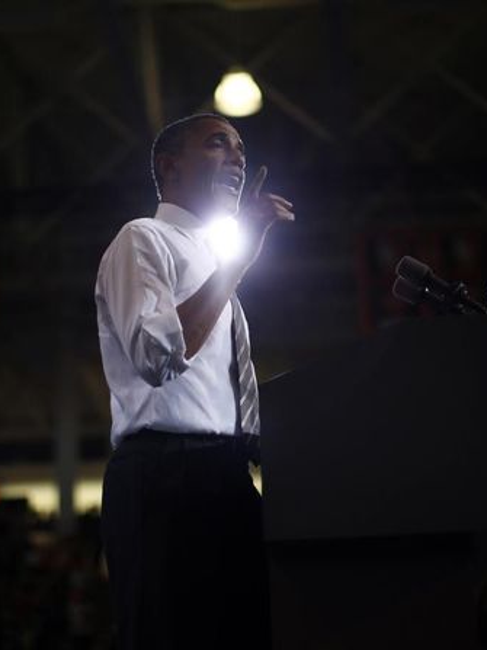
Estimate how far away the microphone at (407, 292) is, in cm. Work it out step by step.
Edge pixels: (392, 285), (423, 301)
Real size across the view ≈ 7.0 cm
Size in pixels = √((423 - 392)² + (301 - 285)²) = 35 px
Focal length ≈ 1270 px
Depth = focal length · real size / size in pixels = 1270 · 7.0 / 35 = 254.0 cm
